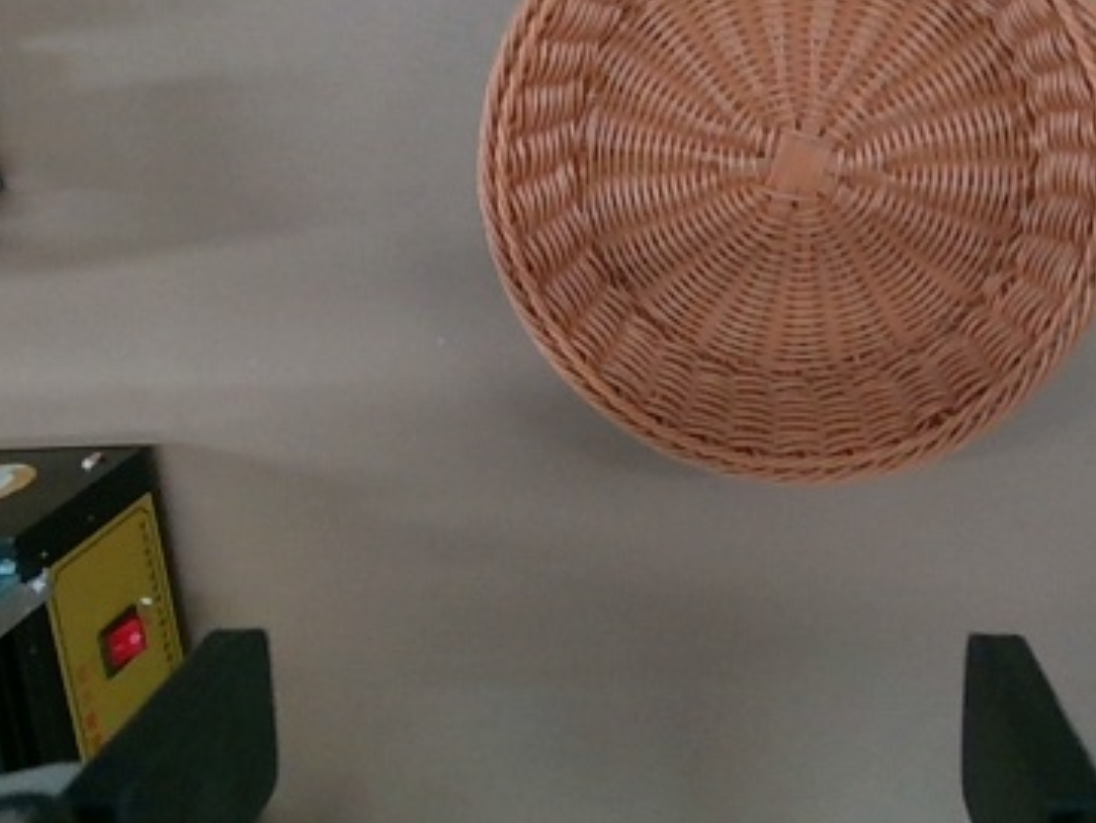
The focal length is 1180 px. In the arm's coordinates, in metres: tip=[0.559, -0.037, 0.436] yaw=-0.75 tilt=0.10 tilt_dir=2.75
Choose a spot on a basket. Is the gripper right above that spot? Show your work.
Basket: pixel (806, 153)
Going straight down, the gripper lands at: (765, 207)
Offset right in the picture ≈ 0.019 m
Offset up in the picture ≈ 0.027 m
Picture right, in the arm's axes = (cos(yaw), sin(yaw)) = (cos(-0.75), sin(-0.75)) = (0.732, -0.682)
Picture up, in the arm's axes = (-sin(yaw), cos(yaw)) = (0.682, 0.732)
Move = offset right × picture right + offset up × picture up = 0.019 × (0.732, -0.682) + 0.027 × (0.682, 0.732) = (0.032, 0.007) m
Goal = tip + move = (0.559, -0.037) + (0.032, 0.007) = (0.591, -0.030) m
Distance to move = √(0.032² + 0.007²) = 0.033 m
Lined up (within 0.02 m)? 0.033 ≥ 0.02, so no
